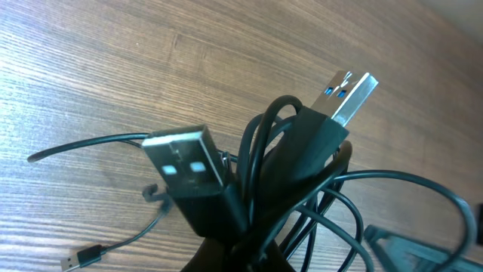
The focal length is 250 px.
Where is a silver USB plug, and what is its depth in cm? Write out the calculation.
Pixel: (179, 148)
Edge pixels: (154, 164), (219, 155)
Span in the image = sqrt((219 - 154)**2 + (164 - 155)**2) = 66 px
Actual span ~ 1.8 cm
Distance from the camera = focal length * actual span / span in the image = 250 * 1.8 / 66 = 6.8 cm
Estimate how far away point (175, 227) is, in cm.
26.2
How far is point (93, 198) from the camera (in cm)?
23.4
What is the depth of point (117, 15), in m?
0.262
